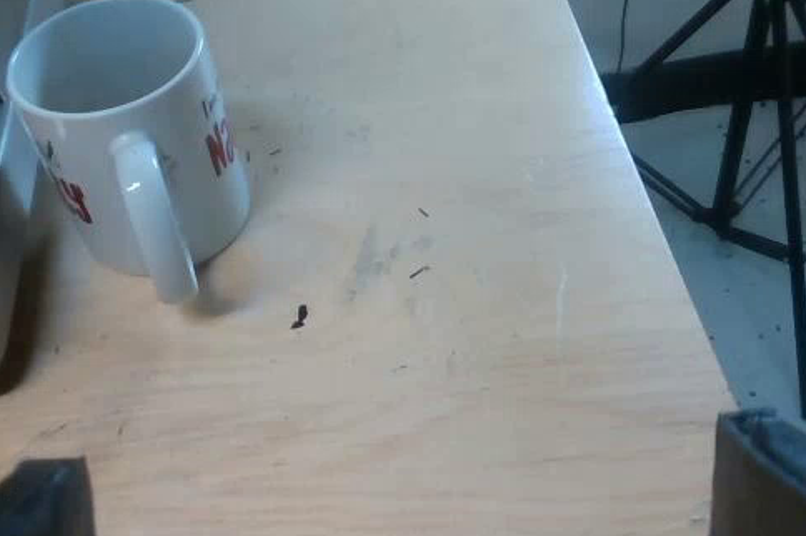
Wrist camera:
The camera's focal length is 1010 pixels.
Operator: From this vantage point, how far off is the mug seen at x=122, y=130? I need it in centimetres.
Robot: Approx. 39.8 centimetres.
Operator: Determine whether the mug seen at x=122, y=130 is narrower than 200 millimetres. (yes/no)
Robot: Yes.
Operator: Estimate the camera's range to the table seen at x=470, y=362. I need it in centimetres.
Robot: Approx. 41.4 centimetres.
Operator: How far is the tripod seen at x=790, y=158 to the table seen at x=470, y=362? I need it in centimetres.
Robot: Approx. 91.7 centimetres.
